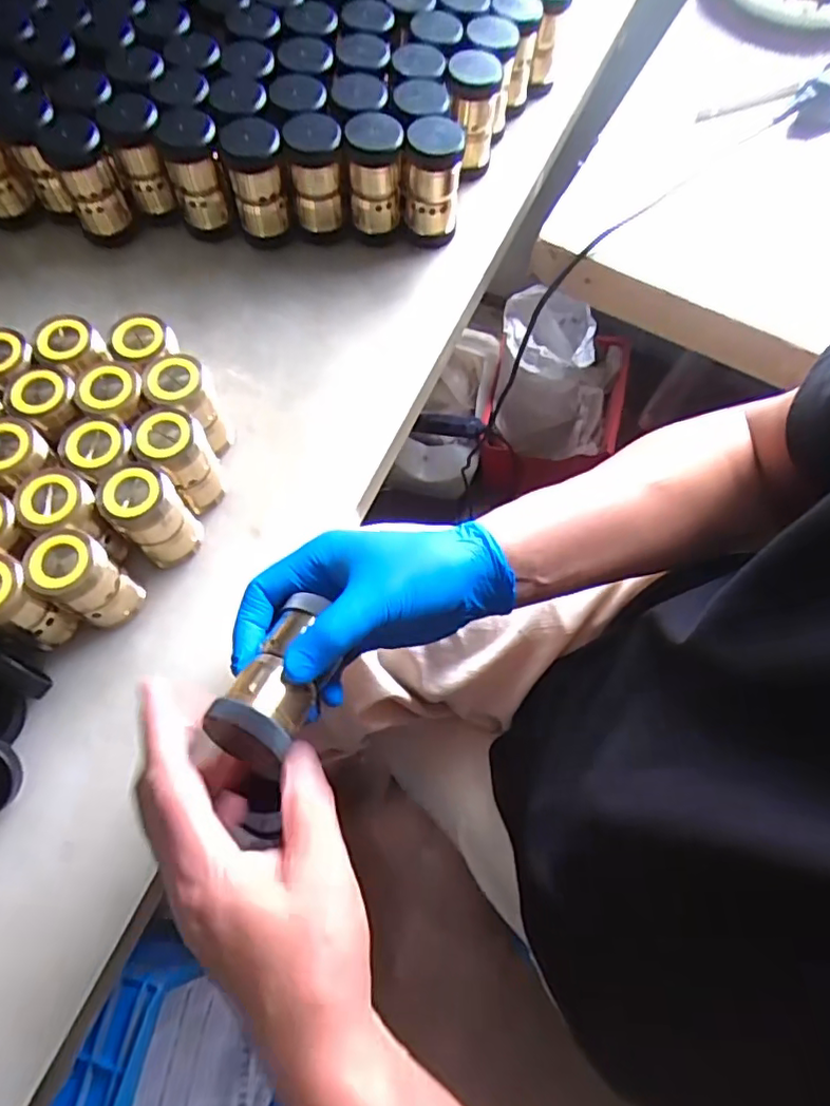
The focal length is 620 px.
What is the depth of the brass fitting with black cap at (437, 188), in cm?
48.5
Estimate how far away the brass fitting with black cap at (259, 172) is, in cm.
48.6
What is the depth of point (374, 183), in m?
0.47
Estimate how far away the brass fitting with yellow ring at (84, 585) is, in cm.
38.1
